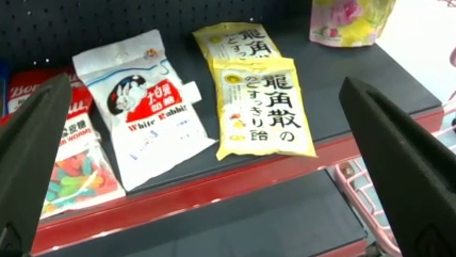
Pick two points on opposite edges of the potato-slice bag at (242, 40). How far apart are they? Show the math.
Physical span ~ 12.6 cm
Edge pixels: (200, 47), (270, 37)
Span in pixels = sqrt((270 - 200)**2 + (47 - 37)**2) = 71 px
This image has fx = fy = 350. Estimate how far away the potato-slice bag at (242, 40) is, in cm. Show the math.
Distance from the camera = focal length * physical span / span in pixels = 350 * 12.6 / 71 = 62.1 cm
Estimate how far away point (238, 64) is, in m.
0.580
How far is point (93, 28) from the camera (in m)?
0.587
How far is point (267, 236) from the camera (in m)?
0.793
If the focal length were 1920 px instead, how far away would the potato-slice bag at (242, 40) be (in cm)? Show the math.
Distance from the camera = focal length * physical span / span in pixels = 1920 * 12.6 / 71 = 340.7 cm
